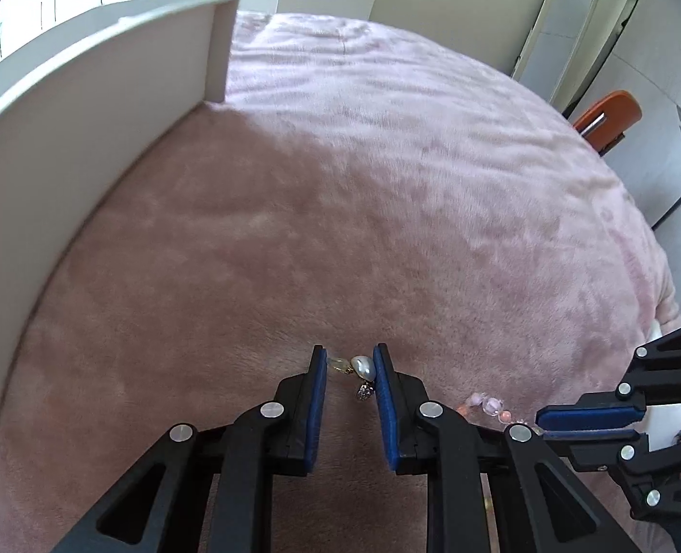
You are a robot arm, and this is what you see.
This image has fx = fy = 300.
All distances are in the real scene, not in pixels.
[request] how far is it the spot at pixel [275, 126] to the spot at pixel [257, 234]
No need to be exact. Use a full sentence.
[reply] The distance of the spot at pixel [275, 126] from the spot at pixel [257, 234] is about 11 cm.
[request] how far is it the spot at pixel [229, 152] to the spot at pixel [473, 45]
No need to be exact. Use a full sentence.
[reply] The distance of the spot at pixel [229, 152] from the spot at pixel [473, 45] is about 153 cm.
[request] how far is it the spot at pixel [366, 36] to the spot at pixel [452, 311]
No need to be exact. Use a full sentence.
[reply] The distance of the spot at pixel [366, 36] from the spot at pixel [452, 311] is about 55 cm.
[request] whats closer to the camera the spot at pixel [257, 234] or the spot at pixel [229, 152]
Use a full sentence.
[reply] Between the spot at pixel [257, 234] and the spot at pixel [229, 152], the one closer to the camera is the spot at pixel [257, 234].
[request] Is the spot at pixel [275, 126] less than 50 cm away from where the picture was taken? Reply YES or NO.
[reply] YES
[request] The spot at pixel [473, 45] farther than the spot at pixel [400, 206] by? No need to be exact. Use a full sentence.
[reply] Along the optical axis, the spot at pixel [473, 45] is offset behind the spot at pixel [400, 206] by 82 cm.
[request] For this image, determine the depth of the spot at pixel [366, 36]. No need to be exact. Answer in a sentence.
[reply] The distance from the camera to the spot at pixel [366, 36] comes out to 43 cm.
[request] Checking: how far is the spot at pixel [452, 311] from my camera right now? No need to be exact. Use a full sentence.
[reply] From where the picture was taken, the spot at pixel [452, 311] is about 16 cm away.
